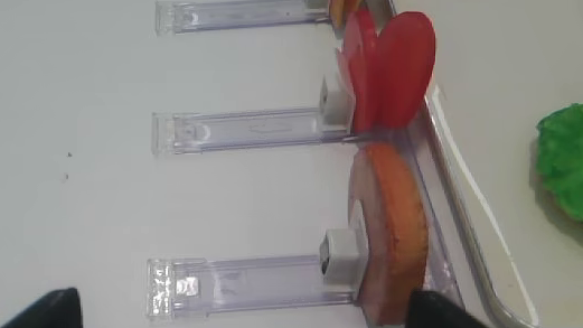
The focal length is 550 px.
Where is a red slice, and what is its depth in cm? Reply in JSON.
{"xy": [406, 52], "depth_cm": 34.4}
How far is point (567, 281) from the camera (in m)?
0.336
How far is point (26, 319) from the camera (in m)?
0.101
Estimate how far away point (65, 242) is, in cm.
36.1
